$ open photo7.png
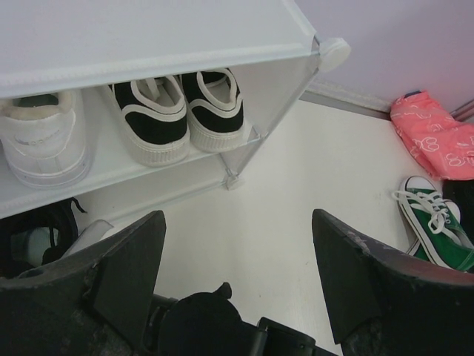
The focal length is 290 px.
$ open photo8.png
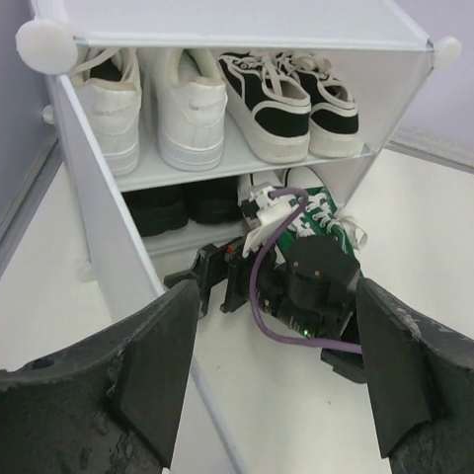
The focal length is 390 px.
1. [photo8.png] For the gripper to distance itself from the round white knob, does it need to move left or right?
right
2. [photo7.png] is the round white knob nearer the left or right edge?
right
